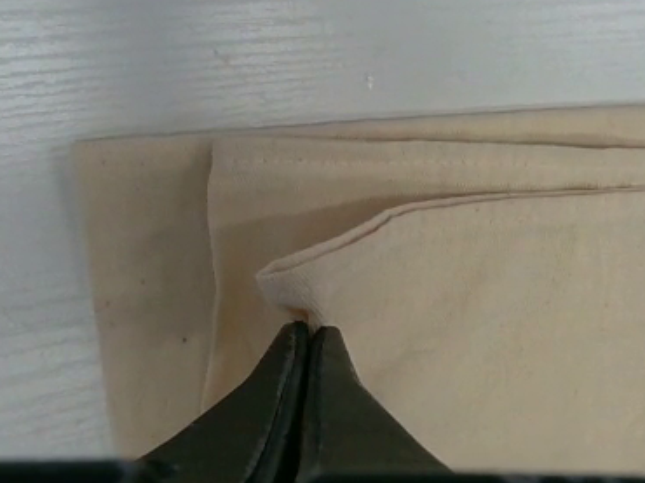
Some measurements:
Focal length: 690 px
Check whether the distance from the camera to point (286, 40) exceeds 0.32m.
No.
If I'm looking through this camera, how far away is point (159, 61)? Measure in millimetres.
158mm.
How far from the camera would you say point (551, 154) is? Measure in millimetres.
183mm.
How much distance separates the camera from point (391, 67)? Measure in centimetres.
17.1cm.
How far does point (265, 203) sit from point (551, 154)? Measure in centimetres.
7.8cm.
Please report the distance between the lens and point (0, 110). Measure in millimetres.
153mm.
